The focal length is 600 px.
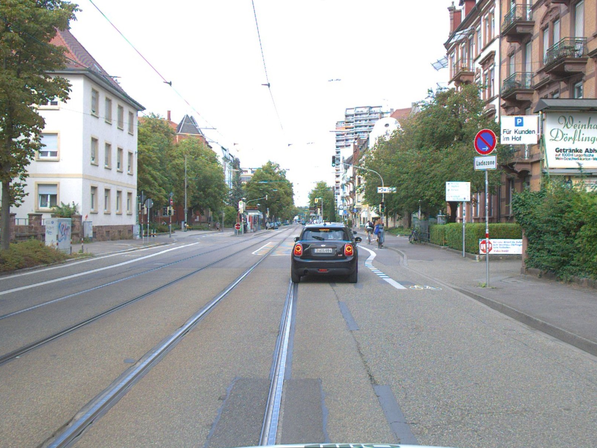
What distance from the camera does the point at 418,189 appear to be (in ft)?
108

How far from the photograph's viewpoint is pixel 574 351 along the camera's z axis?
7613 millimetres

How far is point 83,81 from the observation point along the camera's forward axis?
37.7 m

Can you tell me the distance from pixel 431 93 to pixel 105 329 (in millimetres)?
29903

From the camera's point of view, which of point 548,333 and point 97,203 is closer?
point 548,333

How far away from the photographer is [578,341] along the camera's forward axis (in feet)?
26.6

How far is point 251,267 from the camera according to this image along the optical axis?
20.8 m

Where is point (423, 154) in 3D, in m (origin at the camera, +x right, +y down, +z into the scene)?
(6.94, -3.66, 33.20)

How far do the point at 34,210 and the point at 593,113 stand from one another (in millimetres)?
32449

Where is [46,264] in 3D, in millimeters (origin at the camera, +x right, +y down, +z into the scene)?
(-8664, 1316, 21034)

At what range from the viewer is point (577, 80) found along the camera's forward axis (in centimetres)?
2708

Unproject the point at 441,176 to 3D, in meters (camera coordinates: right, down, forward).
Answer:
(7.61, -2.40, 31.75)

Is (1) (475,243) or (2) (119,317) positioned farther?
(1) (475,243)

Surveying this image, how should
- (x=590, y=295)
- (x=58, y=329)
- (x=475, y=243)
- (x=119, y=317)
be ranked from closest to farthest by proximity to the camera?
1. (x=58, y=329)
2. (x=119, y=317)
3. (x=590, y=295)
4. (x=475, y=243)

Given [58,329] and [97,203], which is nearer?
[58,329]

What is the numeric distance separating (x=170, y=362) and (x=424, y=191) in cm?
2746

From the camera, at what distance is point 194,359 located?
6.79 m

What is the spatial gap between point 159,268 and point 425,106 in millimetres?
20450

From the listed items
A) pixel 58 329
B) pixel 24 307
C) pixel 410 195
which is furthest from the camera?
pixel 410 195

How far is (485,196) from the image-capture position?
134 feet

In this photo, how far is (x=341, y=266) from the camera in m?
14.8

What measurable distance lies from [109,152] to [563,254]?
3530 centimetres

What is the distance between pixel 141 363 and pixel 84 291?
7567mm
